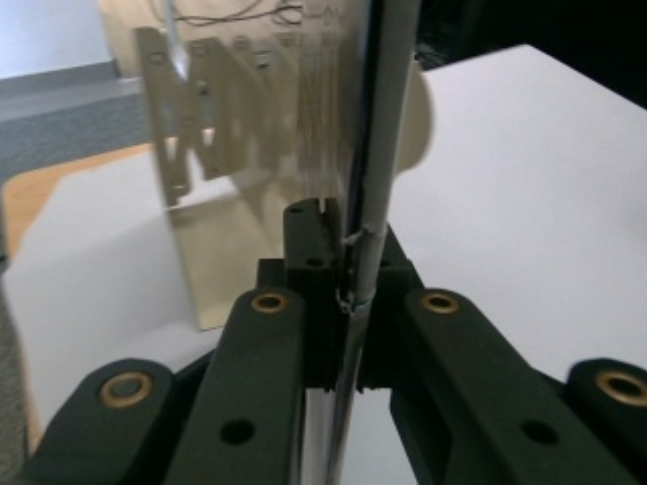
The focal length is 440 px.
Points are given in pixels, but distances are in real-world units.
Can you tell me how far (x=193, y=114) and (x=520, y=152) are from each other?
38.8 centimetres

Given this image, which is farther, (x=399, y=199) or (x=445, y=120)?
(x=445, y=120)

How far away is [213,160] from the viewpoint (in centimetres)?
34.7

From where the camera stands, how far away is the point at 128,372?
0.206 feet

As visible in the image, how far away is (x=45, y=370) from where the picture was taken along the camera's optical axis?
30.2 centimetres

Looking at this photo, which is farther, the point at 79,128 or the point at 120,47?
the point at 120,47

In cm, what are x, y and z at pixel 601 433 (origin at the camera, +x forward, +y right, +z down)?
(5.7, 3.5, 2.4)

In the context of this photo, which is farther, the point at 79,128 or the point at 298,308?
the point at 79,128

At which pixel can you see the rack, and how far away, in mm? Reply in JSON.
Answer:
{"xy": [223, 247], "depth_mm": 387}

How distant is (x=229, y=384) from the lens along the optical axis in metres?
0.058

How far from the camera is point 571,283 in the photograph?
15.87 inches

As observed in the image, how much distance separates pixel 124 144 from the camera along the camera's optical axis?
1.456 metres

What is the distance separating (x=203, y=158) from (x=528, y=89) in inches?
19.31

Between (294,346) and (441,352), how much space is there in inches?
0.86

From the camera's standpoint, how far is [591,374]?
6.3cm

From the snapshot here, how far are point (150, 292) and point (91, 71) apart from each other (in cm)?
162.4

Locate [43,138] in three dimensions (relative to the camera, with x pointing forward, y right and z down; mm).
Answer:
(1435, -951, -354)

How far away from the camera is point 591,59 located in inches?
49.51
